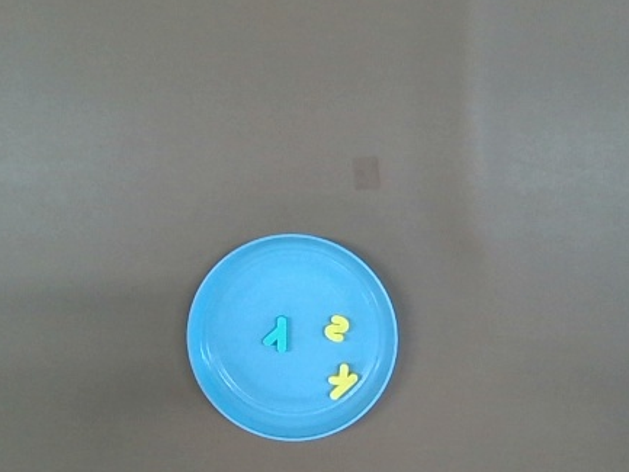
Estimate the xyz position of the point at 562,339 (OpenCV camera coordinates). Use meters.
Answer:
(0.239, 0.099, 0.533)

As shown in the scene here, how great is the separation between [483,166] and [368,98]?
12.4cm

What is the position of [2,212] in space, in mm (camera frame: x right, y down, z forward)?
(-307, -22, 554)

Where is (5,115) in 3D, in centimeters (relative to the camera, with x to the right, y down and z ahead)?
(-29.9, -11.6, 55.1)

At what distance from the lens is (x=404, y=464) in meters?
0.544

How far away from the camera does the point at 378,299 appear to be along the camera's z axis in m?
0.527

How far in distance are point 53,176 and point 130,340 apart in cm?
17.6

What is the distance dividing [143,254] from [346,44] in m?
0.277

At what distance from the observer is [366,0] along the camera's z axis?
20.91 inches

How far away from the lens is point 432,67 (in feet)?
1.741

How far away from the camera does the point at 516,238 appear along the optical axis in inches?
20.97

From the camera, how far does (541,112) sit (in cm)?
52.7

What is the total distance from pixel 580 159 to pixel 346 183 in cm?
21.8

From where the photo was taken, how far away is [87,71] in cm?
54.5

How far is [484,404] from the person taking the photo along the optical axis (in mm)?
539

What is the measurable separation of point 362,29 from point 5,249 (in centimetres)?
40.5

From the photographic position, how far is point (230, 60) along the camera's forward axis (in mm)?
539

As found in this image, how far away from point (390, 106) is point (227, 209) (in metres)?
0.181
